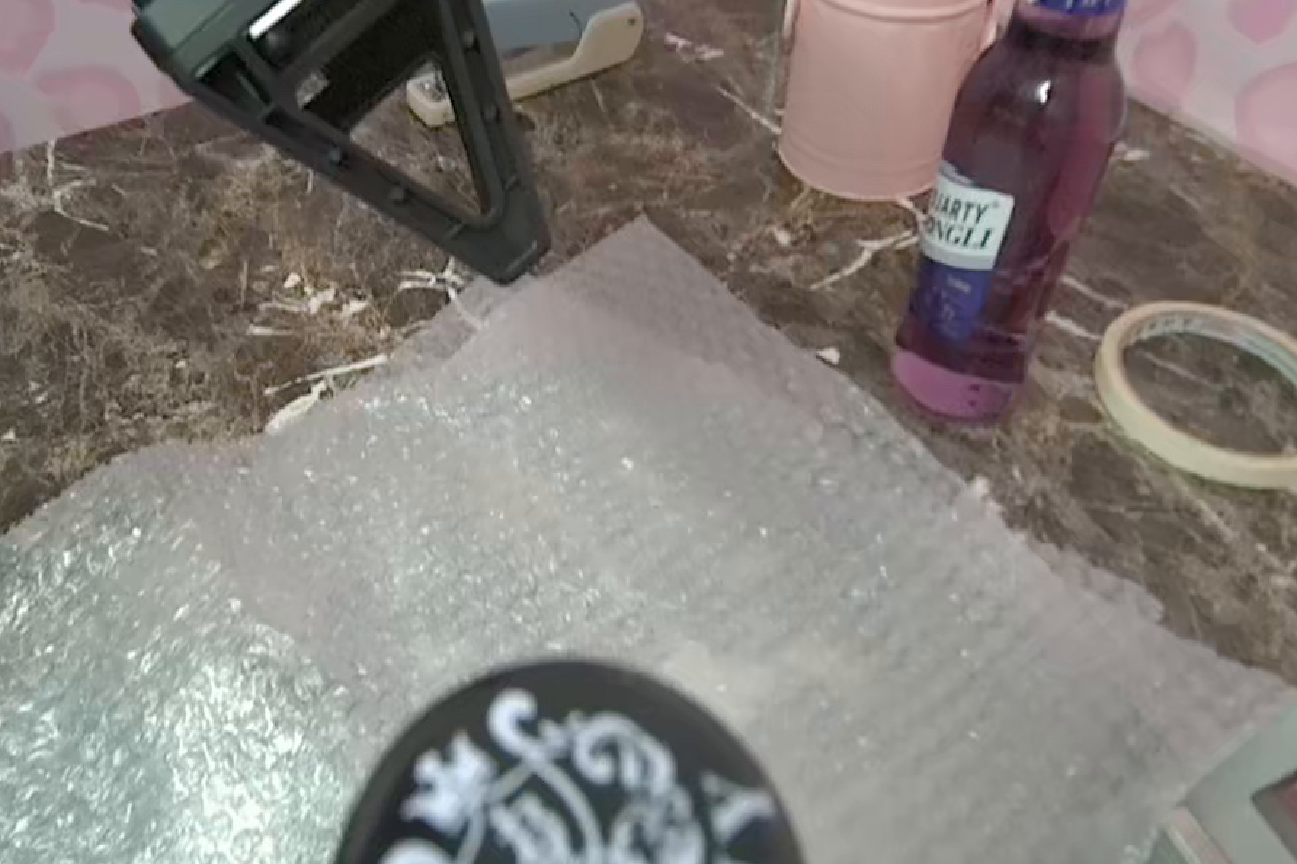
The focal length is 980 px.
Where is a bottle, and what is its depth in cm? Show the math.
Location: (1040, 99)
Opposite edges: (966, 81), (1118, 136)
Apparent size = √((1118 - 966)² + (136 - 81)²) = 162 px
True size ≈ 5.1 cm
Depth = focal length × true size / apparent size = 980 × 5.1 / 162 = 30.9 cm
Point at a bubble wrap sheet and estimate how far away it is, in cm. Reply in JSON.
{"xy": [60, 777], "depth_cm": 31.6}
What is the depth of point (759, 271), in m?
0.48
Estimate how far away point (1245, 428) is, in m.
0.40
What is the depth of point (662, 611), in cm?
35.2
